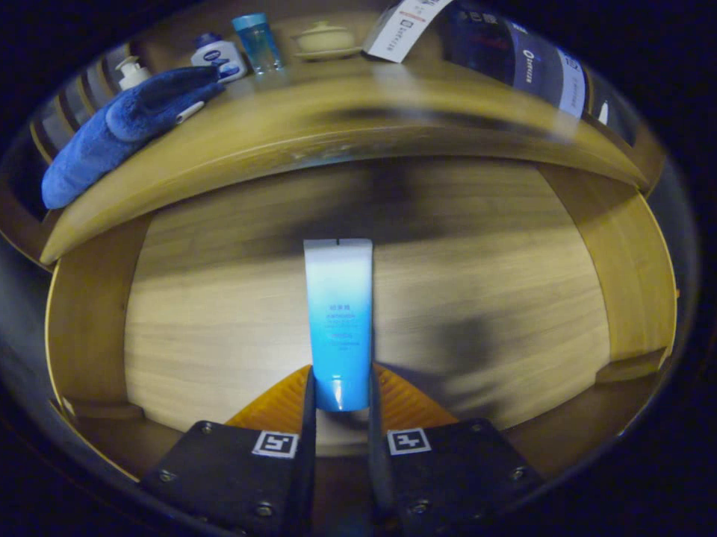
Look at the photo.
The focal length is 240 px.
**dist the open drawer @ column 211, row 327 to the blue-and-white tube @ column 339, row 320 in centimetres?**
10.5 cm.

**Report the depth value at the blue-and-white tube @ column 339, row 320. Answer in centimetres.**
14.1 cm.

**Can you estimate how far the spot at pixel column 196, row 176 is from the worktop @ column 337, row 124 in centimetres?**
6.0 cm.

